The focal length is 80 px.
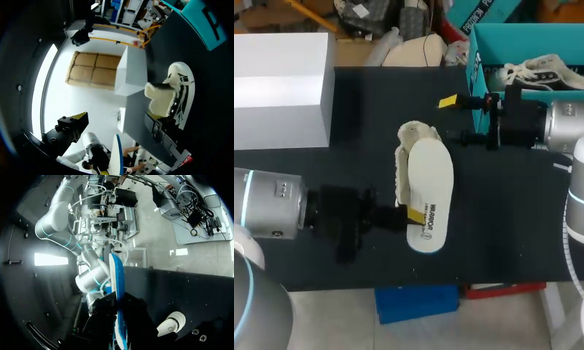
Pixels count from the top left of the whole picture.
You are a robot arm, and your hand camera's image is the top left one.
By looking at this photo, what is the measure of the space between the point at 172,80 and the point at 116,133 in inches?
64.47

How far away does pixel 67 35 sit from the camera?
5.605ft

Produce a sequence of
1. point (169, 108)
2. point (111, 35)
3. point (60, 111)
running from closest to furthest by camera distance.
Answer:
point (169, 108)
point (60, 111)
point (111, 35)

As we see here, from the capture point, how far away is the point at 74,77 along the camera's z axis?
1.424 m

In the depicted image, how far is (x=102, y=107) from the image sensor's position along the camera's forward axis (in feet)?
4.948

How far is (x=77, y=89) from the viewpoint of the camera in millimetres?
1495

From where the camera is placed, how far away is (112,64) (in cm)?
162.9

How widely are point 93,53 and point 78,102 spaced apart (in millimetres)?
1150

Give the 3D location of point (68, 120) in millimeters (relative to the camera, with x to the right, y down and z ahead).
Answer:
(-55, 39, 70)

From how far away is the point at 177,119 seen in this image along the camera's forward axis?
14.1cm

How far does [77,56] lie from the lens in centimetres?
155.1

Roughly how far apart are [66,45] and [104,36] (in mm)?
1185

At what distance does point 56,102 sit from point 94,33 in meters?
2.044

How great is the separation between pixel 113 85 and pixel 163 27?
1315 mm

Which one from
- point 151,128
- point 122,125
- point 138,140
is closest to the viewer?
point 151,128

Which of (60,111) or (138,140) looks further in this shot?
(60,111)

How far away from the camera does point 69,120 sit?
0.070 meters

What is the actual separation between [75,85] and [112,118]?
1055mm

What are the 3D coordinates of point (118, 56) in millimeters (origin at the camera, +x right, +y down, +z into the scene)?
(30, -696, 1704)

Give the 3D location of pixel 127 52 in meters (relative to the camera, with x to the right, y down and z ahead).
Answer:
(0.070, -0.224, 0.466)

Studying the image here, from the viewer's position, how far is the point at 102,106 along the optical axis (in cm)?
151.2

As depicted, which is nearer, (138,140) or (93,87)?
(138,140)

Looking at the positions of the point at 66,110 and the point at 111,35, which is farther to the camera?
the point at 111,35
